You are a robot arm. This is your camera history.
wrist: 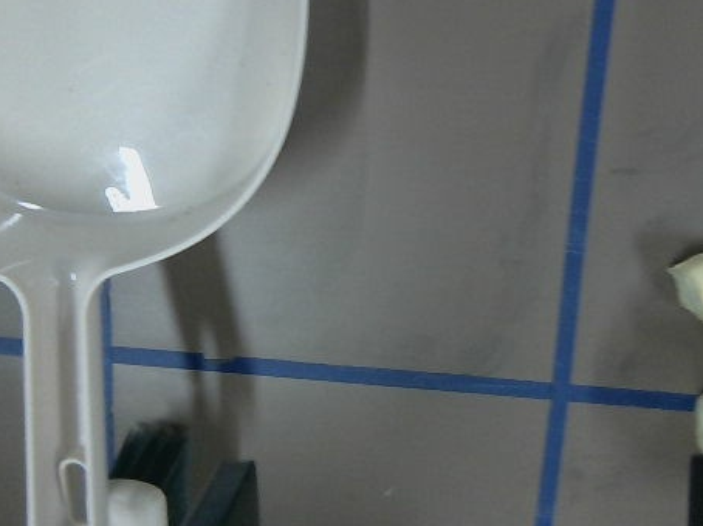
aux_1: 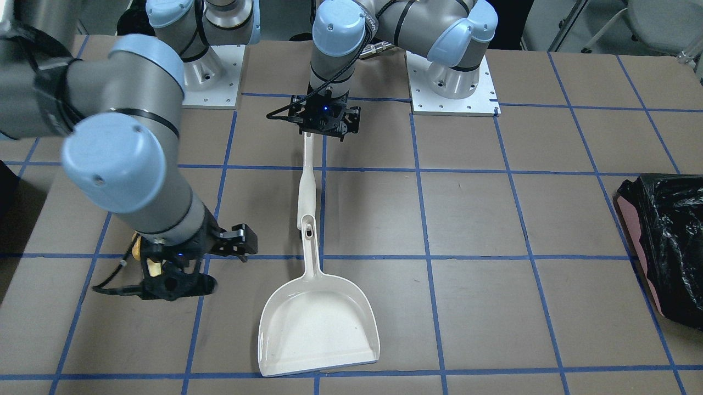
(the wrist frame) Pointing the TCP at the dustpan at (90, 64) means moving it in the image up.
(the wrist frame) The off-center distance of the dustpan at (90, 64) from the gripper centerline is 171 millimeters left.
